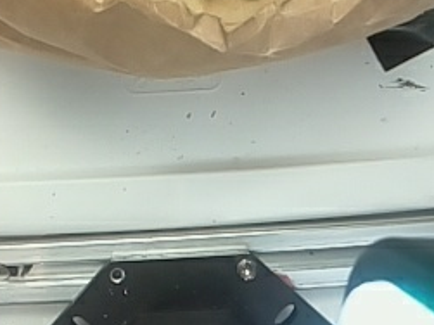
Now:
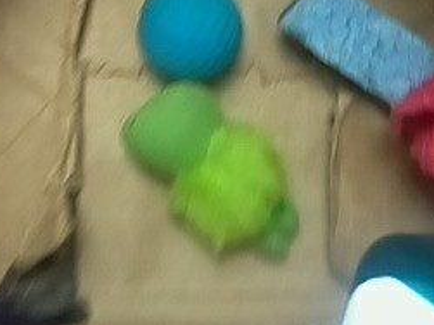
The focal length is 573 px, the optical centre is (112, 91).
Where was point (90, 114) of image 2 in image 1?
out of view
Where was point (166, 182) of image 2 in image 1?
out of view
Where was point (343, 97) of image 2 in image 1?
out of view
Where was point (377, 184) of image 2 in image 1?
out of view
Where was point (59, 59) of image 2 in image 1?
out of view
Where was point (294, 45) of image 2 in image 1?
out of view
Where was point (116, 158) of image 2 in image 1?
out of view
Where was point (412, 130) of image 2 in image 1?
out of view
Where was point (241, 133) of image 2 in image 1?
out of view
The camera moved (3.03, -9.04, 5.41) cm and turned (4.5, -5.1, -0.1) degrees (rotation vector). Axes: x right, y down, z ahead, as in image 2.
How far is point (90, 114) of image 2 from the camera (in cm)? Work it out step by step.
Same point in image 1: out of view, so can't triangulate
Depth by eye ≈ 23.8 cm
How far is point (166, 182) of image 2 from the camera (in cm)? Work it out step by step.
Same point in image 1: out of view, so can't triangulate
Depth by eye ≈ 23.1 cm
